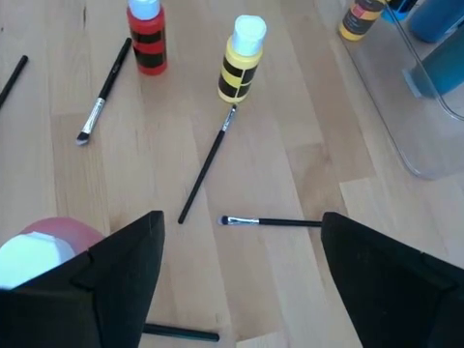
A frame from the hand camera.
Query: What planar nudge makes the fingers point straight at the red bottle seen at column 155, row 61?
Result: left 7.5cm, up 4.8cm
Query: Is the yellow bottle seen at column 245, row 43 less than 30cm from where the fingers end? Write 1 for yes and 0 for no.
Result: 1
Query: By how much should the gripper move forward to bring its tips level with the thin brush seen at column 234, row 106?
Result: 25.1cm
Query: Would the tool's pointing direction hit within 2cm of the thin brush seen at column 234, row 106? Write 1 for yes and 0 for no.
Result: 1
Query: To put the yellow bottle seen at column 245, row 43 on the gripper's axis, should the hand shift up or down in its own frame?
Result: up
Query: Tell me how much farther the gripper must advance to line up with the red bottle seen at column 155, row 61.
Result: 24.8cm
